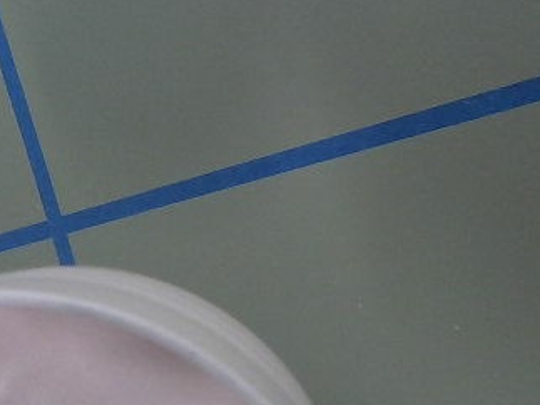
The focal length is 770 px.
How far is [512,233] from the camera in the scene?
0.33 meters

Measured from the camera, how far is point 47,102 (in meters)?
0.41

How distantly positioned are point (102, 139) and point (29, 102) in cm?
5.0

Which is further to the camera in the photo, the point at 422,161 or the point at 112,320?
the point at 422,161

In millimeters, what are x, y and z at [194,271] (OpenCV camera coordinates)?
(-38, 35, 396)

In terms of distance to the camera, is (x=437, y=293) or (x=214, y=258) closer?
(x=437, y=293)

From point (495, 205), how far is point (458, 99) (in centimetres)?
4.9

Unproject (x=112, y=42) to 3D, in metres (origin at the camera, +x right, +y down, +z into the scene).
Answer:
(-0.080, -0.082, 0.391)

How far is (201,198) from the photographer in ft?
1.27

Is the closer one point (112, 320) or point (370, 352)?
point (112, 320)

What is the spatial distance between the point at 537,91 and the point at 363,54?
77mm

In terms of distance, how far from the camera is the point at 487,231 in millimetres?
338

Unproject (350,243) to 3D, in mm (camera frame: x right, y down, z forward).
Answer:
(38, 19, 362)

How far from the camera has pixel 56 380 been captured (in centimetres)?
20.6

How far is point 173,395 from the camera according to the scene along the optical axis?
0.21 metres

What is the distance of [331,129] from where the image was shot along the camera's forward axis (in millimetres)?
356

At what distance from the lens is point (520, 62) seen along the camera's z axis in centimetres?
32.0

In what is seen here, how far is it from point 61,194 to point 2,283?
251 mm

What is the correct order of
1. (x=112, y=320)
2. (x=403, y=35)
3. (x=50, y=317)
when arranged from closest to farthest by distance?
(x=112, y=320), (x=50, y=317), (x=403, y=35)

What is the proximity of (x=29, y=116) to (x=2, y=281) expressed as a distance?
260mm

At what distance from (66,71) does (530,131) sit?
236mm

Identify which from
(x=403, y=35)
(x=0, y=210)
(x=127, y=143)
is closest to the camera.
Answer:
(x=403, y=35)

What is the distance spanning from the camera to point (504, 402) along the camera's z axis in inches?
13.72
